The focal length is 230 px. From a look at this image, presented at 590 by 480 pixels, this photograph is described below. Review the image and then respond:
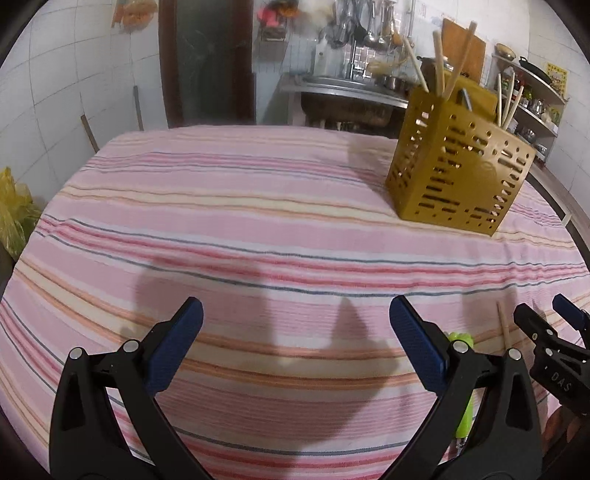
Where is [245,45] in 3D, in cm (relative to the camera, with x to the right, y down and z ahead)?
(-29.6, -114.1, 99.3)

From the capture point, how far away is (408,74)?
3.516ft

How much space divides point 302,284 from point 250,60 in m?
1.46

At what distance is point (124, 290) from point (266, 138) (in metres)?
0.27

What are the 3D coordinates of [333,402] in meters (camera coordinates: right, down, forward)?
(0.021, 0.094, 0.102)

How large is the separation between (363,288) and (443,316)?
7.0 cm

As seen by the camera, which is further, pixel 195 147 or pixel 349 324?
pixel 195 147

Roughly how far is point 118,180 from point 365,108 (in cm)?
97.3

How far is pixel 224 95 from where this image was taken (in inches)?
48.70

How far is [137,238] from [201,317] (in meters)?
0.12

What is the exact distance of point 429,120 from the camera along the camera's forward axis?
15.5 centimetres

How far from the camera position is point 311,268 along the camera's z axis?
0.17 m

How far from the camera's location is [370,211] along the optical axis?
216mm

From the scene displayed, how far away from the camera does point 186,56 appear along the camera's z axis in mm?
997

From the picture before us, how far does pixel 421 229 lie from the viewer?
0.672 ft

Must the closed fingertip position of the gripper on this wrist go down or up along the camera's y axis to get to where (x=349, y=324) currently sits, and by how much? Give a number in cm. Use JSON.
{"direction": "down", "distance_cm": 2.3}

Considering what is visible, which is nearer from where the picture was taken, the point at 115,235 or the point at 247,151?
the point at 115,235

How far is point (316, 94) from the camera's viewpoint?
832 millimetres

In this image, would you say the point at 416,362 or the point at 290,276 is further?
the point at 290,276

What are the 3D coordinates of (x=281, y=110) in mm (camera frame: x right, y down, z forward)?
(-86, -799, 1314)

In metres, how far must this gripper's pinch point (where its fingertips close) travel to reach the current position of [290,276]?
0.03

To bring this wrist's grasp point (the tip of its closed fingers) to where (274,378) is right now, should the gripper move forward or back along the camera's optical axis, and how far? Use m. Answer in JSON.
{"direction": "back", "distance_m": 0.019}

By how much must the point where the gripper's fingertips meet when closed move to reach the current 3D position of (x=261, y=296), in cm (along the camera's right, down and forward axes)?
(-2.2, 0.6, 1.7)

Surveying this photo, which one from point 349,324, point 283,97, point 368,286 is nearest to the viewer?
point 349,324

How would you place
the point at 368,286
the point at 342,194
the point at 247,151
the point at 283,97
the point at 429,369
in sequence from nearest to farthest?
the point at 429,369 → the point at 368,286 → the point at 342,194 → the point at 247,151 → the point at 283,97

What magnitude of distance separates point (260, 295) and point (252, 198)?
4.07 inches

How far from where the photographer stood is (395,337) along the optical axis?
131mm
